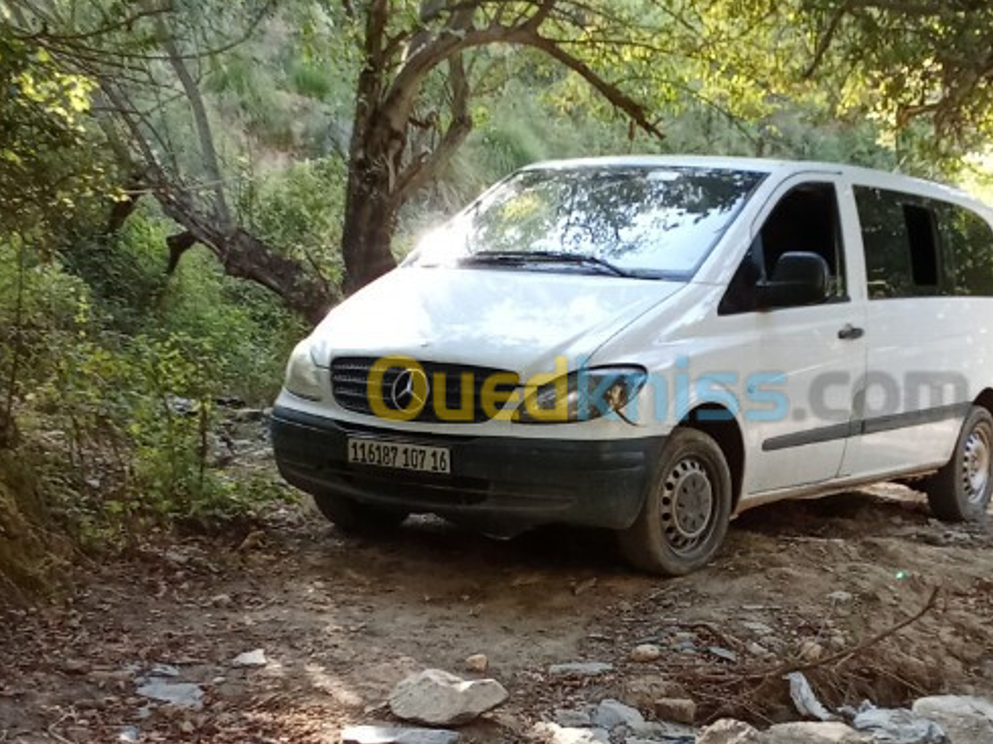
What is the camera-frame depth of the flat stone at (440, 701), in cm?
449.6
